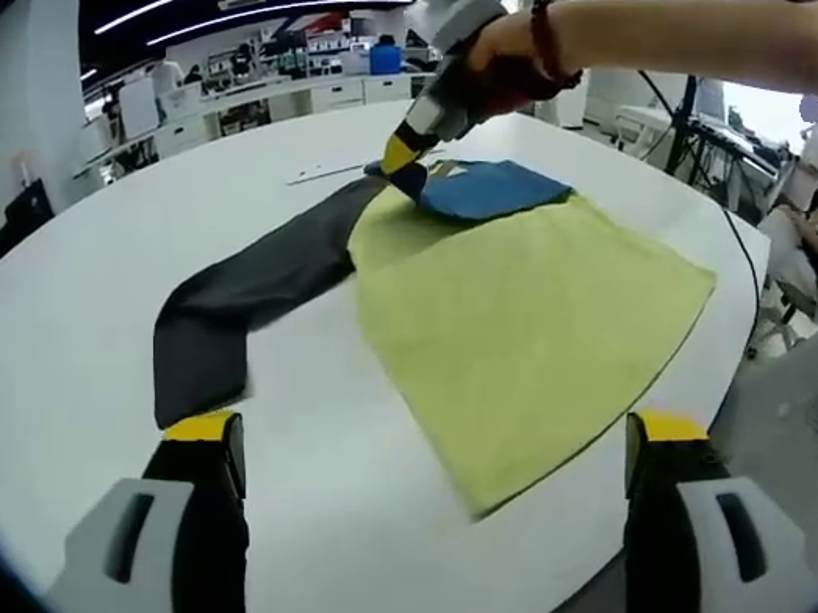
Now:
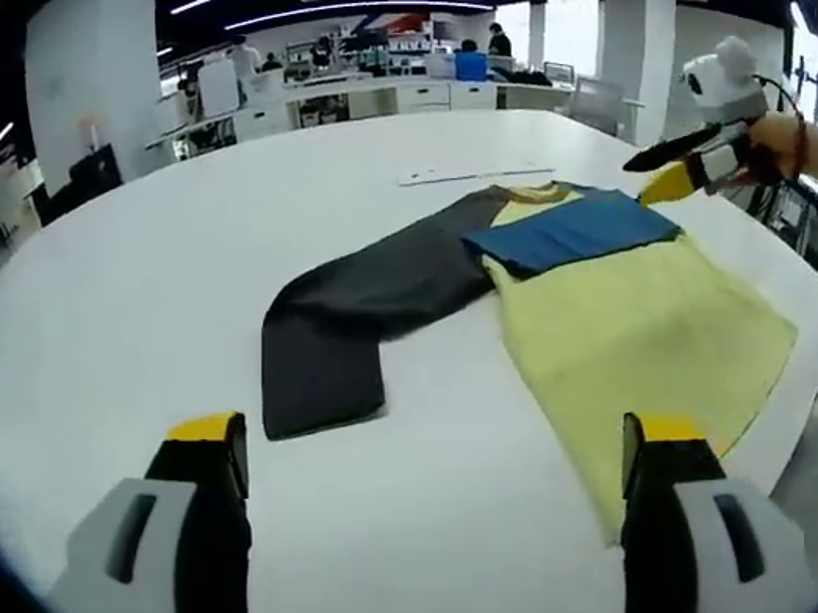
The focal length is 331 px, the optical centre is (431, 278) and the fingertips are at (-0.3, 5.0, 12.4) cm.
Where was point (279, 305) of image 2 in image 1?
[167, 310]
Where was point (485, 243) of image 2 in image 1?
[353, 228]
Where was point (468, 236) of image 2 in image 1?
[338, 224]
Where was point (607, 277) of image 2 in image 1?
[481, 246]
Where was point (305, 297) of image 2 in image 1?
[187, 300]
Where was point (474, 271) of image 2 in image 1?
[335, 256]
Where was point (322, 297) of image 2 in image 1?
[200, 298]
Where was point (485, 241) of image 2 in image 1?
[354, 227]
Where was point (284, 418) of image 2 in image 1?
[170, 410]
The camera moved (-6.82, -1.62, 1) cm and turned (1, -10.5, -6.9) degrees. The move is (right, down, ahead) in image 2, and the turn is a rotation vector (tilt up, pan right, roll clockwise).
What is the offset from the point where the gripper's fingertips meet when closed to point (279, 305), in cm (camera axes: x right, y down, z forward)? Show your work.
Match in image 1: (167, 310)
Lens distortion: too large to triangulate
Depth by eye ≈ 26.0 cm
Right of the camera ≈ -12.9 cm
Down from the camera ≈ 2.3 cm
Offset = (right, down, depth) - fingertips = (-12.9, 2.3, 26.0) - (-0.3, 5.0, 12.4) = (-12.6, -2.7, 13.6) cm
If I closed now, would that point be between the fingertips? no
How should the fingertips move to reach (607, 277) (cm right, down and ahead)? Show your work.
Match in image 1: (481, 246)
Lens distortion: too large to triangulate
Depth by eye ≈ 30.2 cm
Right of the camera ≈ 17.9 cm
Down from the camera ≈ -0.1 cm
Offset = (right, down, depth) - fingertips = (17.9, -0.1, 30.2) - (-0.3, 5.0, 12.4) = (18.2, -5.1, 17.8) cm
If I closed now, would that point be between the fingertips? no
